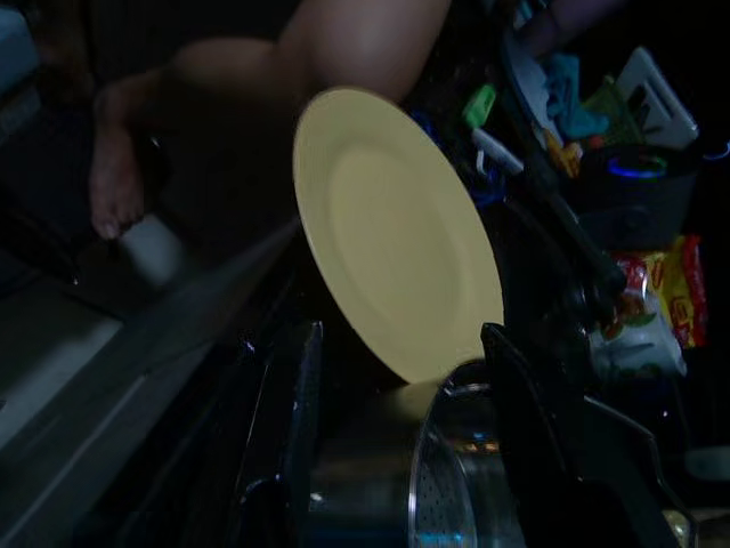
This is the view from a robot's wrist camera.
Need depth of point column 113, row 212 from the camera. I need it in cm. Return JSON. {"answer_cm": 64.0}
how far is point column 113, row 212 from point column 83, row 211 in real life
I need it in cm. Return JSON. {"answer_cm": 3.6}
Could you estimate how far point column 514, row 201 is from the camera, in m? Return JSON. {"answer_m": 0.516}
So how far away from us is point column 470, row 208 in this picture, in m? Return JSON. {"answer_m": 0.400}
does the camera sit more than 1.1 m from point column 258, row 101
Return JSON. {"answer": false}
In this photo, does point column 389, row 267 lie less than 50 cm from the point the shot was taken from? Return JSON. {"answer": true}
